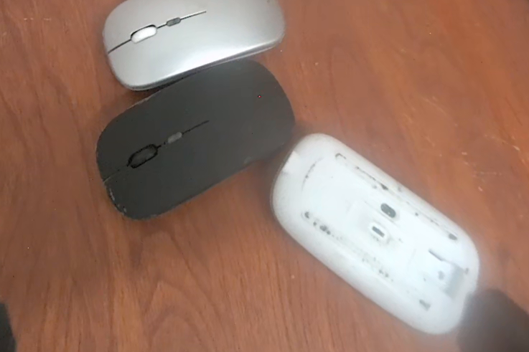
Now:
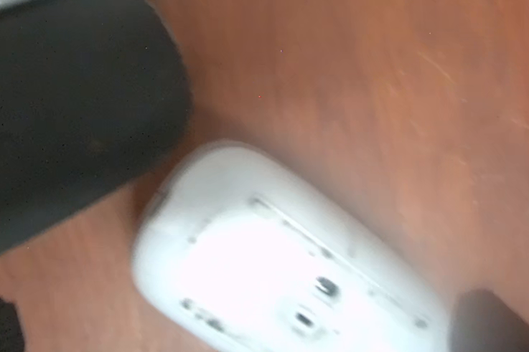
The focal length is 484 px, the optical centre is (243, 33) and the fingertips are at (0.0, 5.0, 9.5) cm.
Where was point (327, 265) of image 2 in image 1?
[386, 195]
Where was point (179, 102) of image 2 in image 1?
[288, 115]
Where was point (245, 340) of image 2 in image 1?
[344, 240]
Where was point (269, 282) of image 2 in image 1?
[352, 205]
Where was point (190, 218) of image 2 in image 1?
[303, 163]
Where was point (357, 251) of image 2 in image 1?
[403, 190]
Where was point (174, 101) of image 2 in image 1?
[286, 113]
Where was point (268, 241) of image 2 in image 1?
[348, 178]
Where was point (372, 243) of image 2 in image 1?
[412, 192]
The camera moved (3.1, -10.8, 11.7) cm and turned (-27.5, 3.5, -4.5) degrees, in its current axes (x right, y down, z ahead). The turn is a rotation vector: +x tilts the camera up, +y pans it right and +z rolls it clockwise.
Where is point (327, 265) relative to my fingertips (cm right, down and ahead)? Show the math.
Same point in image 1: (386, 195)
Lens distortion: small
Corrected for the turn = (386, 195) rotated by (27.5, -3.5, 4.5) degrees = (345, -35)
Shift in y = -35 − 265 = -300 px
Pixels from centre = -35 − 33 = -68 px
Depth = (focal length × move down − pixels from centre × move ahead) / shift = (484 × (-10.8) − (-68) × 11.7) / (-300) = (-5227.2 − (-795.6)) / (-300) = -4431.6 / (-300) = 14.8 cm
Right of the camera ≈ 2.6 cm
Down from the camera ≈ 6.6 cm
From the fingertips = (right, down, depth) − fingertips = (2.6, 6.6, 14.8) − (0.0, 5.0, 9.5) = (2.6, 1.6, 5.3) cm
If I closed now, would that point be between the fingertips? no
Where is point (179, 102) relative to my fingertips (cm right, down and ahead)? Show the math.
Same point in image 1: (288, 115)
Lens distortion: small
Corrected for the turn = (288, 115) rotated by (27.5, -3.5, 4.5) degrees = (262, -121)
Shift in y = -121 − 102 = -223 px
Pixels from centre = -121 − 33 = -154 px
Depth = (focal length × move down − pixels from centre × move ahead) / shift = (484 × (-10.8) − (-154) × 11.7) / (-223) = (-5227.2 − (-1801.8)) / (-223) = -3425.4 / (-223) = 15.4 cm
Right of the camera = (x − centre x) × depth / focal length = (179 − 243) × 15.4 / 484 = -2.0 cm
Down from the camera = (y − centre y) × depth / focal length = (102 − 33) × 15.4 / 484 = 2.2 cm
From the fingertips = (right, down, depth) − fingertips = (-2.0, 2.2, 15.4) − (0.0, 5.0, 9.5) = (-2.0, -2.8, 5.9) cm
If I closed now, would that point be between the fingertips? no
